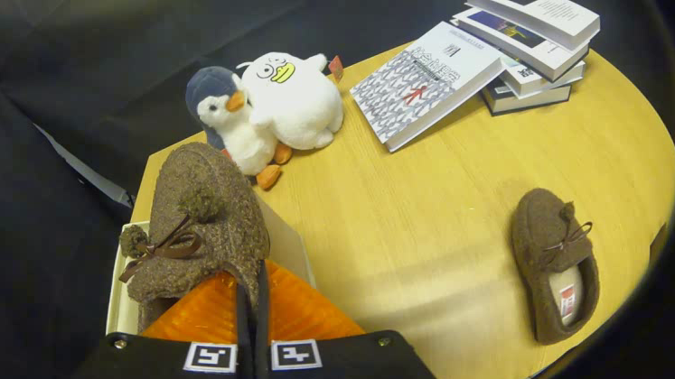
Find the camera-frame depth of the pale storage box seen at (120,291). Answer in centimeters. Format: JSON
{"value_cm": 25.1}
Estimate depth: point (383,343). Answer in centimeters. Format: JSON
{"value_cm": 8.0}
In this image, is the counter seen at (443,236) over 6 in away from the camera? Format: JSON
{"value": true}
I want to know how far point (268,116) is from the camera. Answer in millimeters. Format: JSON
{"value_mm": 429}
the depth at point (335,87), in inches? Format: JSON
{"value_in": 18.9}
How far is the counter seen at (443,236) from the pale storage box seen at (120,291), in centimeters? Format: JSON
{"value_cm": 39.2}
